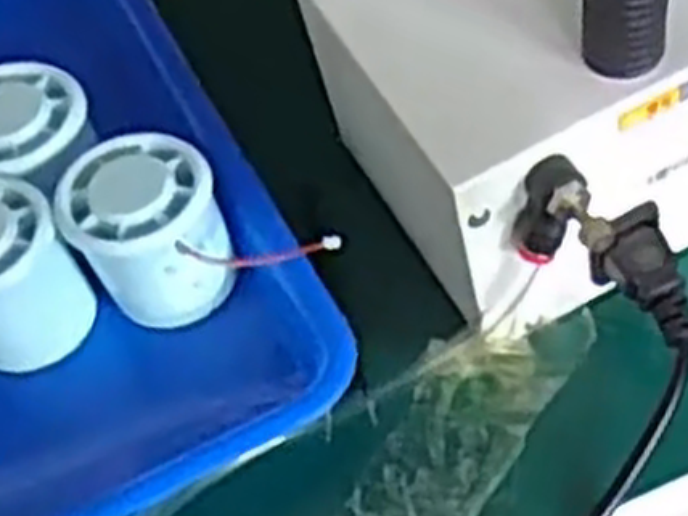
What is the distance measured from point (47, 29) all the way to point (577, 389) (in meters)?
0.313

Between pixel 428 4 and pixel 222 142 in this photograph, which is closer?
pixel 428 4

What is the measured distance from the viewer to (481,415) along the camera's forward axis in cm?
48.2

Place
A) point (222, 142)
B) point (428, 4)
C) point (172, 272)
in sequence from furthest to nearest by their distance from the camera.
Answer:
1. point (222, 142)
2. point (172, 272)
3. point (428, 4)

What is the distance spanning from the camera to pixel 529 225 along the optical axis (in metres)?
0.435

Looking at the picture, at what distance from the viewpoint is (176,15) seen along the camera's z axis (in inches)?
24.54

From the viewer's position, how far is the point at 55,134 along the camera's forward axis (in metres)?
0.532

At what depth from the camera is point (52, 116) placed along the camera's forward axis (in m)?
0.534

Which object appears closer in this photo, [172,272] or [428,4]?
[428,4]

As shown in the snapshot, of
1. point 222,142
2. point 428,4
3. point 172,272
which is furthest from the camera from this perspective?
point 222,142

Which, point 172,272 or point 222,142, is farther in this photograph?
point 222,142

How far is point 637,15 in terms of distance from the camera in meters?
0.411

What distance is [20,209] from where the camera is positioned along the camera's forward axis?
1.680ft

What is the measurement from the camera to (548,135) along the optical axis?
418 mm

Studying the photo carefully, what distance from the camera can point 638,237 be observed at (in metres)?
0.460

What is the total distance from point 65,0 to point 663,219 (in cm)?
31.4

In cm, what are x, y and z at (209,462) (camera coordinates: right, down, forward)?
(-4.6, 7.3, 46.7)

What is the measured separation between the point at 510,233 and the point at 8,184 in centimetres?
19.8

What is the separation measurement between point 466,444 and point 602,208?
4.00 inches

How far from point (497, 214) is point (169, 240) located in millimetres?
130

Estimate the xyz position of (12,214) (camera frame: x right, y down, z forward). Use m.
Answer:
(-0.120, -0.015, 0.508)

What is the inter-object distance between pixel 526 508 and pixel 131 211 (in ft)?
0.600

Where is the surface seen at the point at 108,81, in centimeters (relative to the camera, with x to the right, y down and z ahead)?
(-10.1, -7.7, 60.3)
